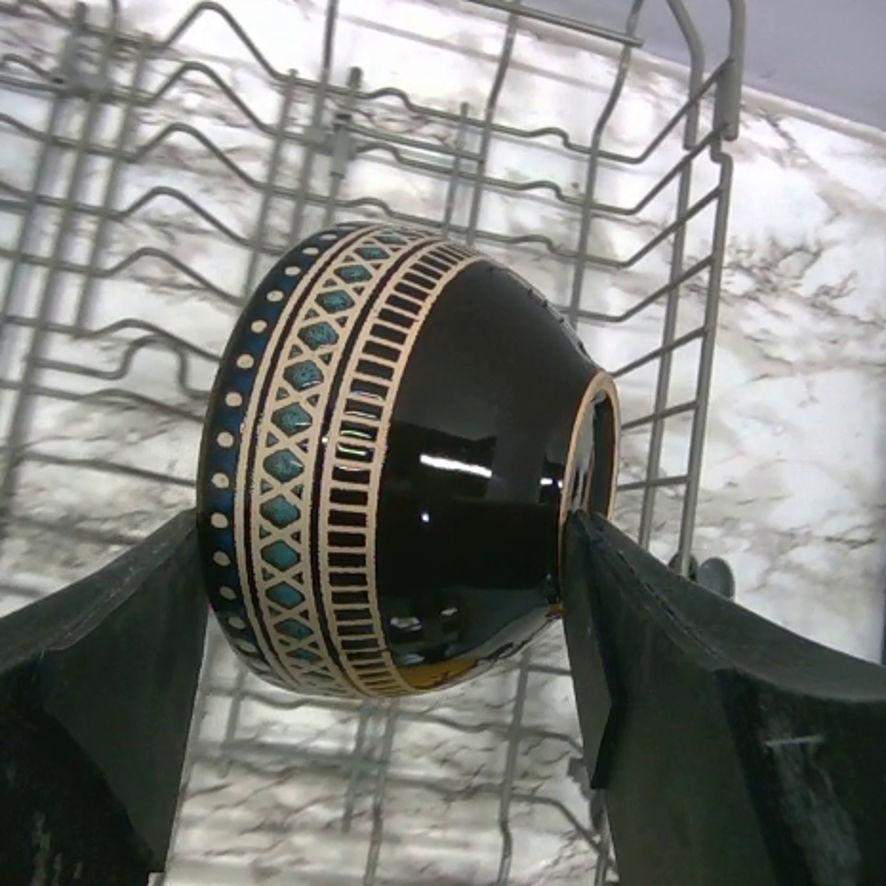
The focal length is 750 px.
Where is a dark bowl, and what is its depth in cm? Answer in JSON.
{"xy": [412, 420], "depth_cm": 12.3}
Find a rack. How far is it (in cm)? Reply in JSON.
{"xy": [10, 414], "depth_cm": 32.5}
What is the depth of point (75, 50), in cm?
34.6
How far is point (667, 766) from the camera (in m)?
0.095
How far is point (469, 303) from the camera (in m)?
0.133
